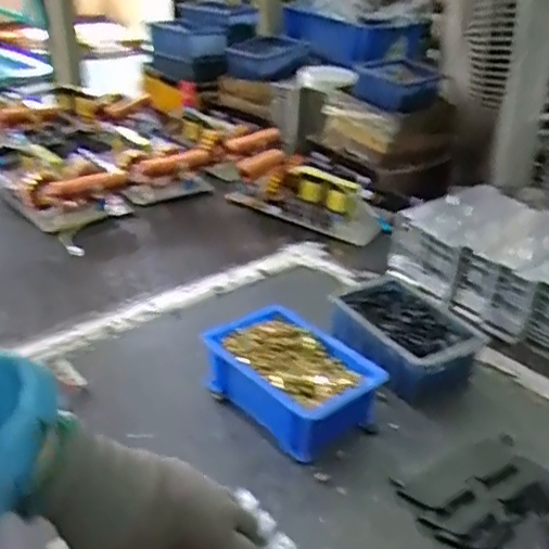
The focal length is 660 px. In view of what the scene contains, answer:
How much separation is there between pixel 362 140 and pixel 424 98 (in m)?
0.144

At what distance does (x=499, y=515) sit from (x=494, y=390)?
0.172 m

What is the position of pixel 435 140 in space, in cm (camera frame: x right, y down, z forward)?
(27.5, -22.6, 114.7)

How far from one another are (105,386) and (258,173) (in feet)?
1.568

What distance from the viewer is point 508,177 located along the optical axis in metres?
1.059

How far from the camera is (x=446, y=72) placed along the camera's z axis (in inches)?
46.00

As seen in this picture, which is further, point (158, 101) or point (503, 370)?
point (158, 101)

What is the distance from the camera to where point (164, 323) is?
27.42 inches

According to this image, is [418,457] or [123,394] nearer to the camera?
[418,457]

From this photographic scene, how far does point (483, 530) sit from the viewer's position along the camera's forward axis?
1.556 ft

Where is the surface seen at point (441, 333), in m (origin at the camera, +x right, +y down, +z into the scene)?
(0.166, 0.060, 0.652)

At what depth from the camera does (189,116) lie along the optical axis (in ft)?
3.766

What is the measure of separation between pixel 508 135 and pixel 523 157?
45mm

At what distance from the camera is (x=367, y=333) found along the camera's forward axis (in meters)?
0.650

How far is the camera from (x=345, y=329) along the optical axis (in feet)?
2.221

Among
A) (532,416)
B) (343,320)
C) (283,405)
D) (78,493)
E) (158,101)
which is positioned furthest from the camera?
(158,101)

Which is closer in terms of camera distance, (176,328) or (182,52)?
(176,328)

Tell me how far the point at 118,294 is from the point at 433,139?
0.637 meters

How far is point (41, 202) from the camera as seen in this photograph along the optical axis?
2.785 feet

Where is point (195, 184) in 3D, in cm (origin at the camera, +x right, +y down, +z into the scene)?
(-11.6, -13.0, 100.6)

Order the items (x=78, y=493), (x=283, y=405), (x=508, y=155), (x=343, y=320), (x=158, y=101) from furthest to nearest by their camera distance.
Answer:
(x=158, y=101), (x=508, y=155), (x=343, y=320), (x=283, y=405), (x=78, y=493)

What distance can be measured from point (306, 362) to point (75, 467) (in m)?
0.275

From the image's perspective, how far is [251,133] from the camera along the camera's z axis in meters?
1.103
